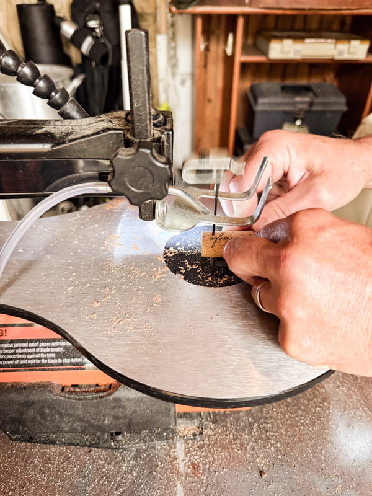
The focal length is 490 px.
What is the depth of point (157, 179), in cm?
27.6
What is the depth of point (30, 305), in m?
0.344
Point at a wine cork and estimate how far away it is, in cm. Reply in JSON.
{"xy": [219, 242], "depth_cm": 37.7}
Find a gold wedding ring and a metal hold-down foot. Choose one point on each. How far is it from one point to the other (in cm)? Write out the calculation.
Gold wedding ring: pixel (258, 297), depth ≈ 33.2 cm
Metal hold-down foot: pixel (198, 210), depth ≈ 35.6 cm
Offset across the image ≈ 7.3 cm
Depth offset = 35.6 - 33.2 = 2.4 cm
Straight-line distance = √(offset across the image² + depth offset²) = √(7.3² + 2.4²) = 7.7 cm
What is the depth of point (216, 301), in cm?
35.1
